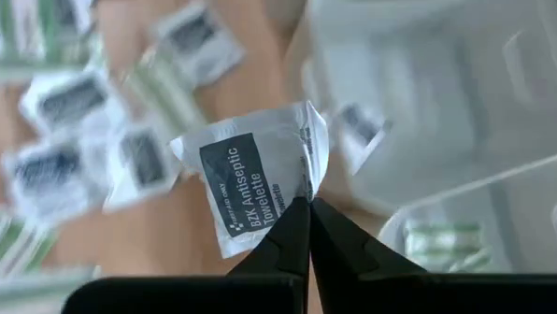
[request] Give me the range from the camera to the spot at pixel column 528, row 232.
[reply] Approximately 26.3 centimeters.
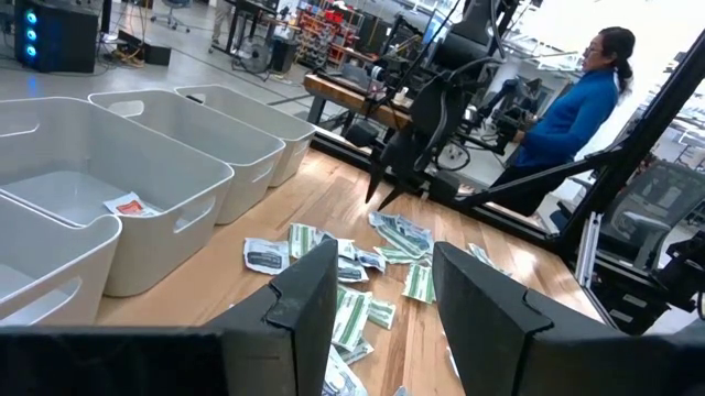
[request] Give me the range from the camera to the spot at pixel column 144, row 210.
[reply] Approximately 37.9 centimeters.
